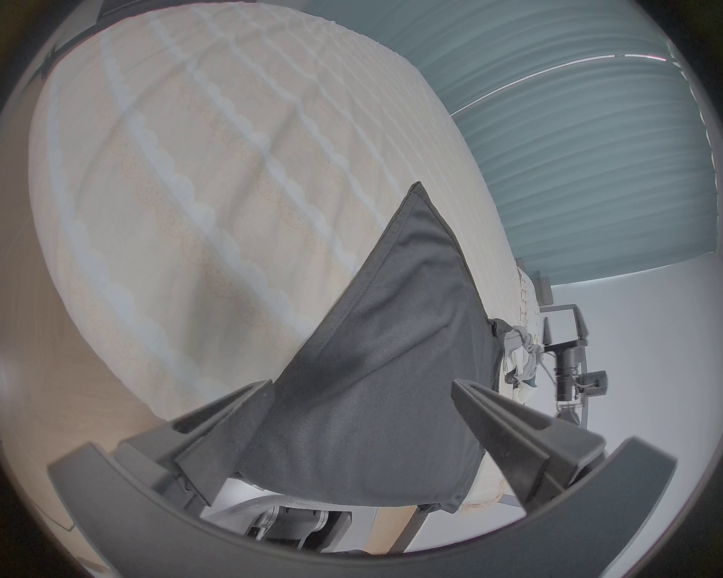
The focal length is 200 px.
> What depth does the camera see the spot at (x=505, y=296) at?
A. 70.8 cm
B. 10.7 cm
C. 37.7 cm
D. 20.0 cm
A.
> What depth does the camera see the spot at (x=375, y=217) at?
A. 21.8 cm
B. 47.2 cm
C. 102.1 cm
A.
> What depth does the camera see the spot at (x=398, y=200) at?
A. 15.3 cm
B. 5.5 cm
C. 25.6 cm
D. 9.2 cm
C.
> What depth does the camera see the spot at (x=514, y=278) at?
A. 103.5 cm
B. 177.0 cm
A.
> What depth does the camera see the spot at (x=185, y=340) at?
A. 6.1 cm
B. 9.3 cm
B.
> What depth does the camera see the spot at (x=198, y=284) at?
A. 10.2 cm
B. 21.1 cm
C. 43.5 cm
A.
